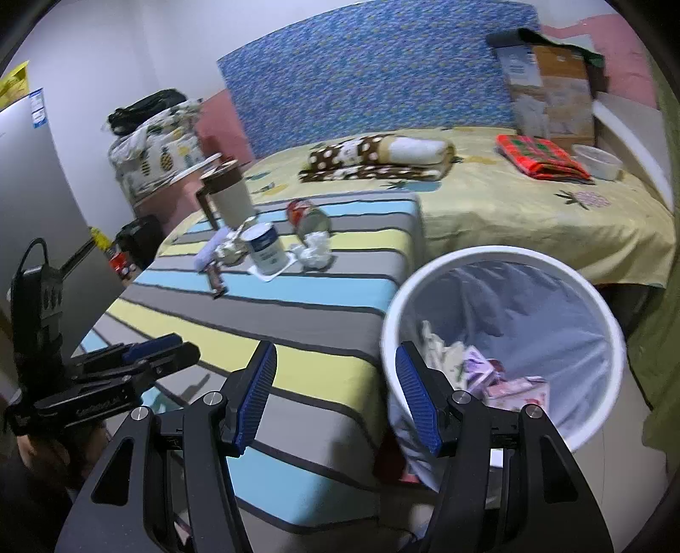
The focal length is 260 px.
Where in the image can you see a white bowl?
(599, 162)

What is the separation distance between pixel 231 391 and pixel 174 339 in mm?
167

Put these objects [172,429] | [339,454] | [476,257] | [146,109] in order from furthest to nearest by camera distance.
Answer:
[146,109], [476,257], [339,454], [172,429]

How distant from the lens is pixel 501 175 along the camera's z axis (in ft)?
1.937

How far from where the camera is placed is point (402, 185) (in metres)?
0.667

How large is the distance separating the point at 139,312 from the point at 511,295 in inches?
22.97

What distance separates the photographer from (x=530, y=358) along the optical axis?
0.245 metres

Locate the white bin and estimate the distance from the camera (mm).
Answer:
(506, 340), 291 mm

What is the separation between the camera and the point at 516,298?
26.9 centimetres

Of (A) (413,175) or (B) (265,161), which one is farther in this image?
(B) (265,161)

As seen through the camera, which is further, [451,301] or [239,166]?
[239,166]

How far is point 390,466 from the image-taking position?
0.326m

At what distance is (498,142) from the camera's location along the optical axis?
28.36 inches

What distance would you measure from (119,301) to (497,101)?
173.9 cm

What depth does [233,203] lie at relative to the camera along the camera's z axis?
19.29 inches

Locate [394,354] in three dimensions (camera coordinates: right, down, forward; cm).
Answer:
(4.9, 5.8, 20.0)

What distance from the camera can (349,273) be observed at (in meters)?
0.308

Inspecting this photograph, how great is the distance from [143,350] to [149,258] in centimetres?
120.8

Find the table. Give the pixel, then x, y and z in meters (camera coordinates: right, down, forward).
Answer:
[264,306], at (-0.081, 0.028, 0.301)

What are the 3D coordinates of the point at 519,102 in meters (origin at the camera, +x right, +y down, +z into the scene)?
(0.878, -0.848, 0.769)

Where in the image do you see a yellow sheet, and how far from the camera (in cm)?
(531, 204), 45.1 cm
